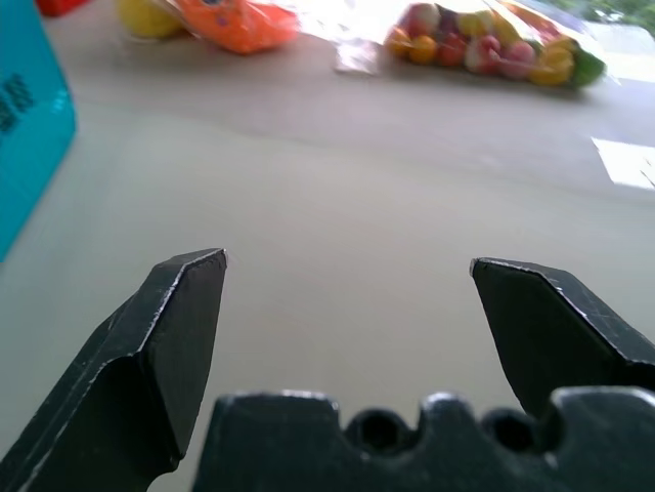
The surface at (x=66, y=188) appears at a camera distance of 250 millimeters.
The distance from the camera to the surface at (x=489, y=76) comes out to 391 millimeters.
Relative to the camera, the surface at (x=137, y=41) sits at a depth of 397 millimeters.
